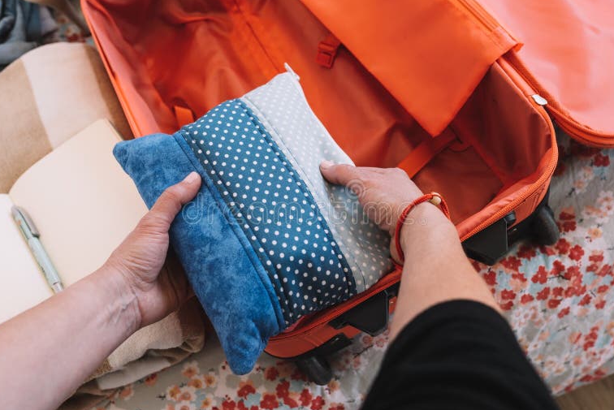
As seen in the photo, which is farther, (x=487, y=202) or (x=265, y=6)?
(x=265, y=6)

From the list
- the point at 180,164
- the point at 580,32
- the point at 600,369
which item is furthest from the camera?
the point at 600,369

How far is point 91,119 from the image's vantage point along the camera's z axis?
2.90ft

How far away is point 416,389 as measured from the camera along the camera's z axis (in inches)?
13.0

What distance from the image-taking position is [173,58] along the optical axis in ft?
3.38

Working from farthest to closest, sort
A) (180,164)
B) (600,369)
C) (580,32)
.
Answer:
(600,369) → (580,32) → (180,164)

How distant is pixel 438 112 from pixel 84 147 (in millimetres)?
632

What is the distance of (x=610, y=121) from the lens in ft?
2.31

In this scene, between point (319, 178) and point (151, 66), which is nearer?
point (319, 178)

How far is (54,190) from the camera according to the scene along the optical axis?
80 centimetres

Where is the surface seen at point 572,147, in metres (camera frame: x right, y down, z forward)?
(0.49, -0.11, 0.86)

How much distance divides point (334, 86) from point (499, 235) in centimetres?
48

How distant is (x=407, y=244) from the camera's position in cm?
56

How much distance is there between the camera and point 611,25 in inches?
31.0

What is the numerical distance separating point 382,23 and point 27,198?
70 centimetres

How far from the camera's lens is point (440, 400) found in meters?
0.32

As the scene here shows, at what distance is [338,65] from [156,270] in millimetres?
566

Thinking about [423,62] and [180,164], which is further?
[423,62]

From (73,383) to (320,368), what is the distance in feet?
1.24

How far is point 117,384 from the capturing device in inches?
30.2

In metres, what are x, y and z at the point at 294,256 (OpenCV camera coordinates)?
(-0.02, 0.07, 0.60)

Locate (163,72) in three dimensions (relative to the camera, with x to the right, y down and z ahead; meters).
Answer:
(-0.32, -0.29, 1.01)

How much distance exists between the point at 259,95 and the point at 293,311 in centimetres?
34
